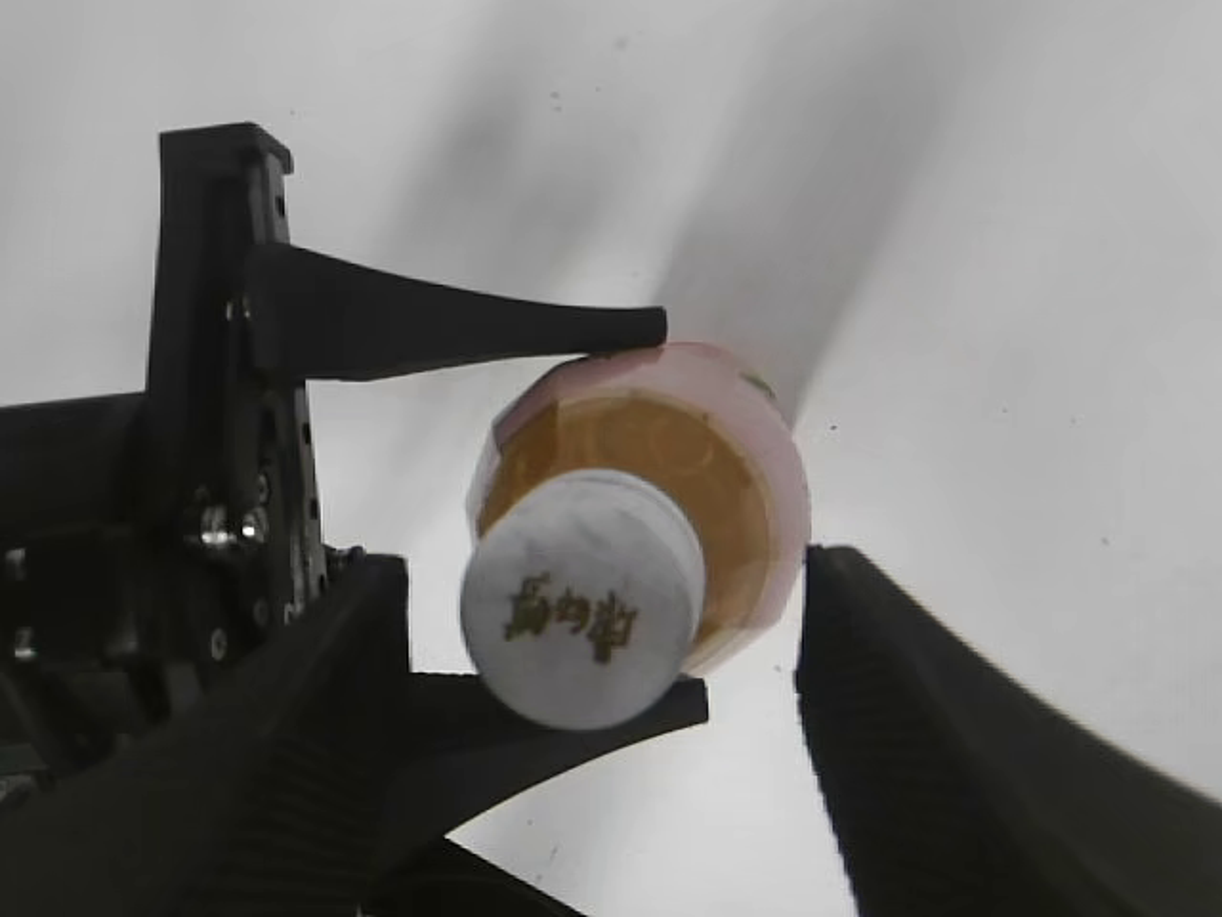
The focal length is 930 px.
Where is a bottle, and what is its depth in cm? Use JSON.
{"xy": [638, 505], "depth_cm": 11.9}
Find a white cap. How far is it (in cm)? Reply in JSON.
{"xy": [583, 587], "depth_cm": 11.5}
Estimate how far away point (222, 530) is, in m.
0.15
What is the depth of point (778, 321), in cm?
32.3
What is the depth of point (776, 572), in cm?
15.9
